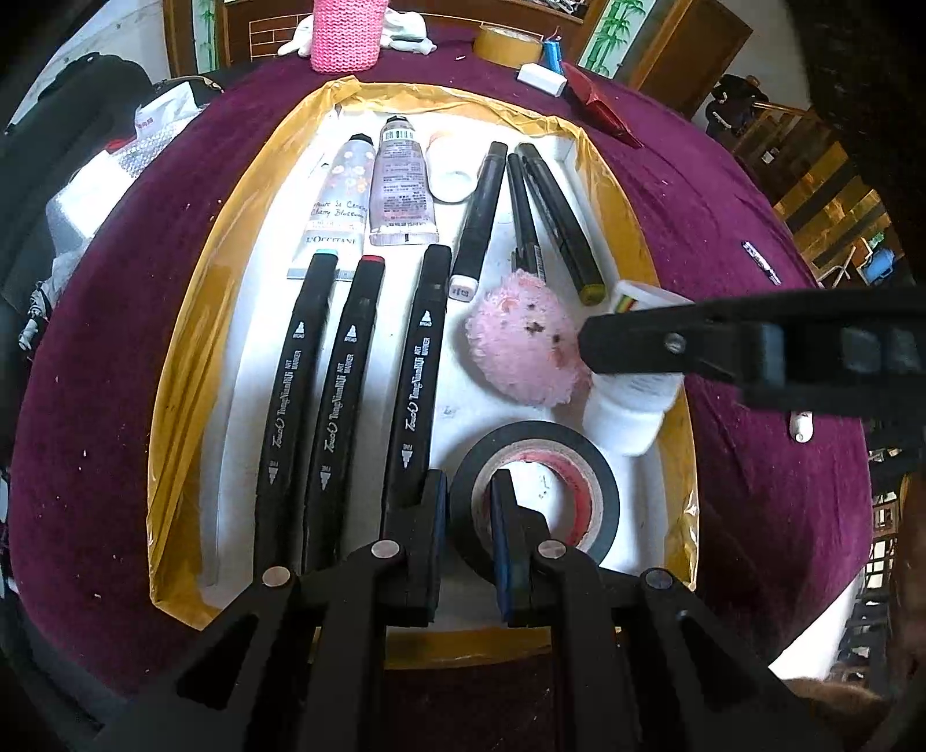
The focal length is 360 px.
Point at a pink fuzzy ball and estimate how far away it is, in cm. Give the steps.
Position in the image: (522, 338)
Edge pixels: (491, 292), (564, 402)
Span in the image = √((564 − 491)² + (402 − 292)²) = 132 px
True span ≈ 5.1 cm
Depth = focal length × true span ÷ span in the image = 360 × 5.1 ÷ 132 = 13.9 cm
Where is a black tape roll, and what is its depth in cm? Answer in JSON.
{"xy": [551, 445], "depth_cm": 12.5}
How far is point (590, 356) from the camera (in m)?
0.105
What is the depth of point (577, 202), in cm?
21.0
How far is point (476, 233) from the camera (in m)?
0.167
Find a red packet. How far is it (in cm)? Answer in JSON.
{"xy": [606, 124], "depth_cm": 29.4}
